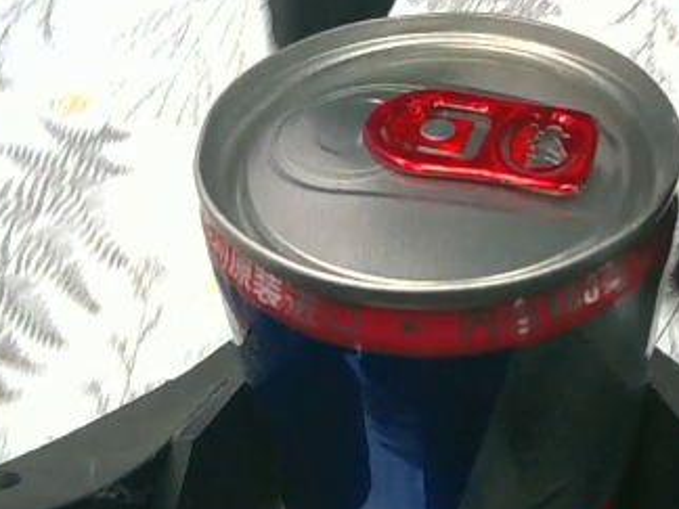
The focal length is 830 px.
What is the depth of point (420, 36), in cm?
10.2
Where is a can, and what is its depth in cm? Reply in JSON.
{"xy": [441, 193], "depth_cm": 8.0}
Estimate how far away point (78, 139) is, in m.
0.367
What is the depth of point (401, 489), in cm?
8.7
